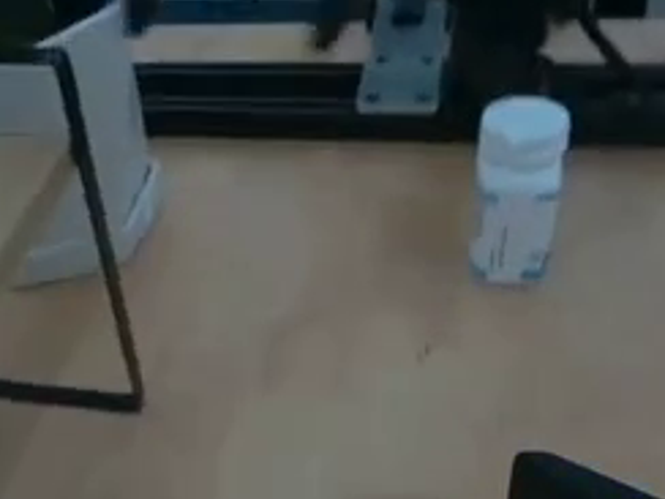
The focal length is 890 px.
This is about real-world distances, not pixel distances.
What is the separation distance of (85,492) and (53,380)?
7.6 centimetres

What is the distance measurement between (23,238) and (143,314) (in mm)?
189

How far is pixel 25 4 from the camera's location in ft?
1.391

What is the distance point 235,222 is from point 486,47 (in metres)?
0.186

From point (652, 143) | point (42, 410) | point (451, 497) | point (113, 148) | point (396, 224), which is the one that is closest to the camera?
point (451, 497)

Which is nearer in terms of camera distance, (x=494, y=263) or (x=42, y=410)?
(x=42, y=410)

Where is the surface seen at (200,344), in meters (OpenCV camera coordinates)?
(-0.067, 0.048, 0.440)

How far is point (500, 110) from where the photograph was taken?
1.473 feet

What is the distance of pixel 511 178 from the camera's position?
0.441 meters

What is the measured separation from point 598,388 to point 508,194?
0.098 m

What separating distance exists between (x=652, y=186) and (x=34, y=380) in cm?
36.2

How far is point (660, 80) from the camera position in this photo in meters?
0.598

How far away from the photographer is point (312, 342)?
1.449 feet

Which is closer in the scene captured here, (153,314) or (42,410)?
(42,410)

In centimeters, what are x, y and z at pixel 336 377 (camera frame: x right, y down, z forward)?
(0.1, 6.1, 42.2)

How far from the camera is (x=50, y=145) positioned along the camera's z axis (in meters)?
0.310

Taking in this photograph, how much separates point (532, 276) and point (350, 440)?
141mm

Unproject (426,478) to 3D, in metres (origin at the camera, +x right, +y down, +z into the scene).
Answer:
(0.038, 0.096, 0.373)

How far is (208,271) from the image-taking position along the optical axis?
0.489 metres

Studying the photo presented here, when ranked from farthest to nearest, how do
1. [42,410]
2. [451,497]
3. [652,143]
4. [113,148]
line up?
[652,143] > [113,148] > [42,410] > [451,497]

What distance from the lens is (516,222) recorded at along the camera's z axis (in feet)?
1.479

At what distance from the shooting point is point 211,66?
0.647 m

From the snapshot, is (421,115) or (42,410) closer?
(42,410)
